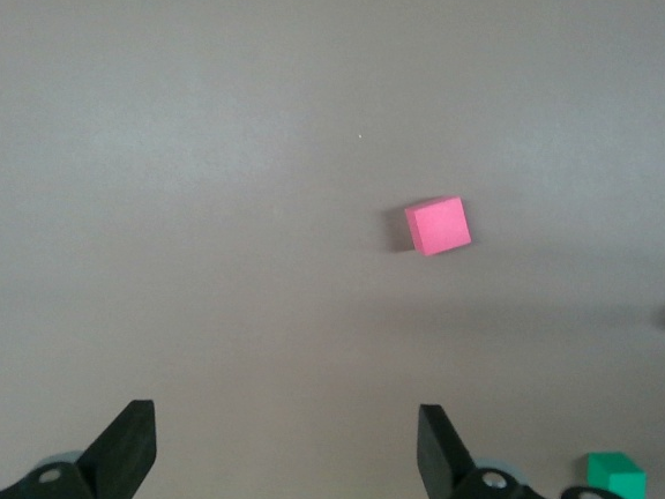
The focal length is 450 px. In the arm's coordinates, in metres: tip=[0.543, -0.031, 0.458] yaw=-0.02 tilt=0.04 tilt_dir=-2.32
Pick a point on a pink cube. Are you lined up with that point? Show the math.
Pink cube: at (439, 226)
Spot straight below the gripper: (316, 266)
Offset right in the picture ≈ 0.154 m
Offset up in the picture ≈ 0.054 m
Picture right, in the arm's axes = (cos(yaw), sin(yaw)) = (cos(-0.02), sin(-0.02)) = (1.000, -0.020)
Picture up, in the arm's axes = (-sin(yaw), cos(yaw)) = (0.020, 1.000)
Move = offset right * picture right + offset up * picture up = 0.154 * (1.000, -0.020) + 0.054 * (0.020, 1.000) = (0.155, 0.051) m
Goal = tip + move = (0.543, -0.031) + (0.155, 0.051) = (0.698, 0.020) m
Distance to move = sqrt(0.155^2 + 0.051^2) = 0.163 m
Lined up (within 0.02 m)? 0.163 >= 0.02, so no
